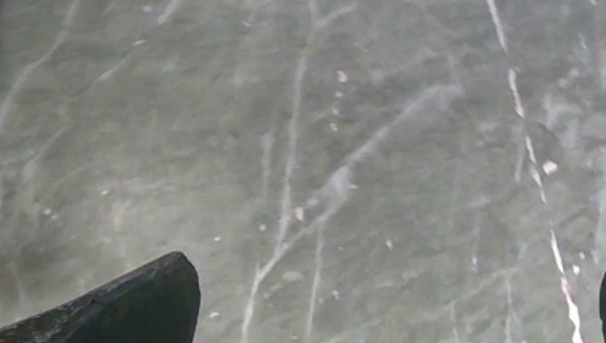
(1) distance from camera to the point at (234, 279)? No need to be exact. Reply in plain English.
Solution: Seen from the camera, the point at (234, 279) lies at a depth of 35 centimeters.
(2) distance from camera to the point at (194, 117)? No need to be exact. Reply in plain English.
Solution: Seen from the camera, the point at (194, 117) lies at a depth of 38 centimeters.
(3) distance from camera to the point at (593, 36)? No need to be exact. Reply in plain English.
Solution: Seen from the camera, the point at (593, 36) lies at a depth of 41 centimeters.
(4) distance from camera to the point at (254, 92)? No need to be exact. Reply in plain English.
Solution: Seen from the camera, the point at (254, 92) lies at a depth of 38 centimeters.
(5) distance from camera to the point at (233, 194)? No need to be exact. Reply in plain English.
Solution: Seen from the camera, the point at (233, 194) lies at a depth of 36 centimeters.
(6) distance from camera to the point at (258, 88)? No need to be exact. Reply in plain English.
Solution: Seen from the camera, the point at (258, 88) lies at a depth of 38 centimeters.
